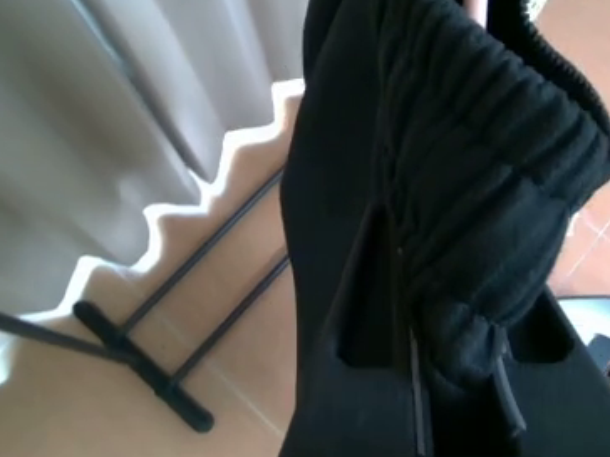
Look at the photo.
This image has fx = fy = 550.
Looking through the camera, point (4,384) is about 1.28m away.
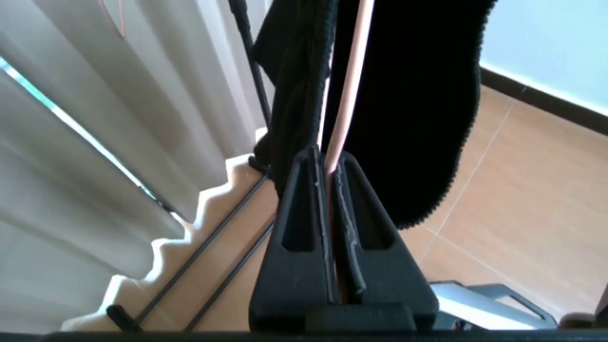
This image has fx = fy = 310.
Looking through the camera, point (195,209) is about 1.23m away.
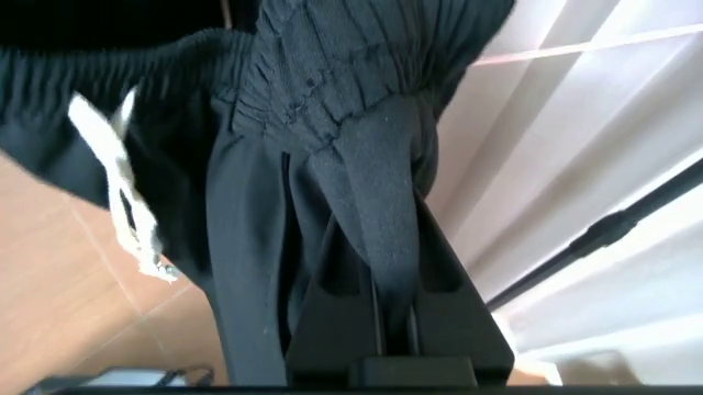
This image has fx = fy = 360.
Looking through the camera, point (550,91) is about 0.58m away.
